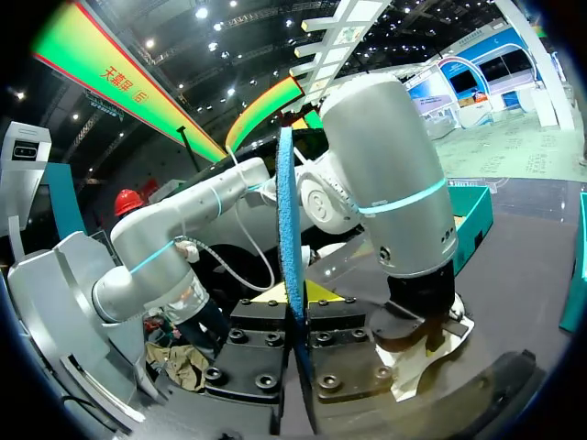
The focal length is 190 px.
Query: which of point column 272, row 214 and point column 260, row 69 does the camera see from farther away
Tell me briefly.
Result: Point column 260, row 69 is further.
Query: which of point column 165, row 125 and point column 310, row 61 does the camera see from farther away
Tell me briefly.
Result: Point column 310, row 61 is further.
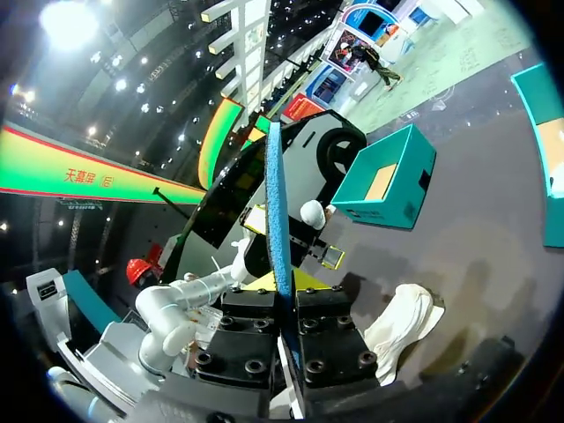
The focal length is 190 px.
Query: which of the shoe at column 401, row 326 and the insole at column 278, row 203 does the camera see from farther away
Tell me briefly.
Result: The shoe is further.
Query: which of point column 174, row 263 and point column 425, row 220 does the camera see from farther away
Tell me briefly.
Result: Point column 174, row 263 is further.
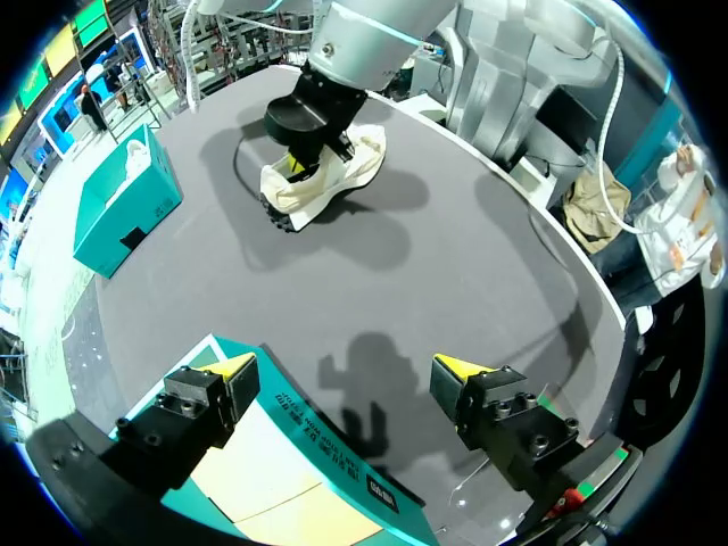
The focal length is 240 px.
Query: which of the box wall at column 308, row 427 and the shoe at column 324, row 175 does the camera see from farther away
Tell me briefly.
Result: The shoe is further.
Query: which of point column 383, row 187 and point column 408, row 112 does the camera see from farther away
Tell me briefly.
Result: Point column 408, row 112 is further.
